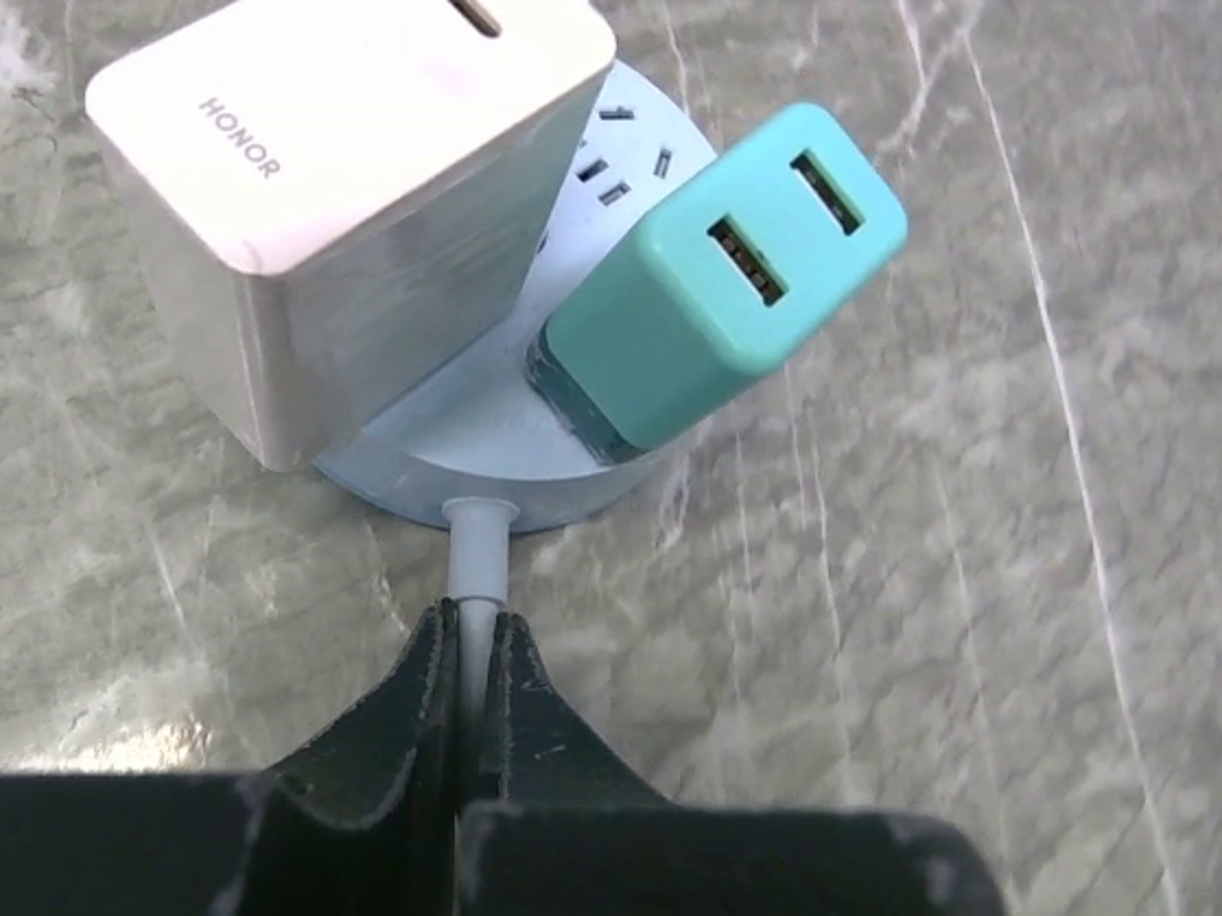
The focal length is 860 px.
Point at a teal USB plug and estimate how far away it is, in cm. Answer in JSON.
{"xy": [748, 256], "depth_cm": 10.9}
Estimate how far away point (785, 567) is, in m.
0.182
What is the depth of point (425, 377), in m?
0.142
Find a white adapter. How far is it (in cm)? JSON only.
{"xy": [339, 173], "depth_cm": 8.6}
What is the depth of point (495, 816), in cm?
3.8
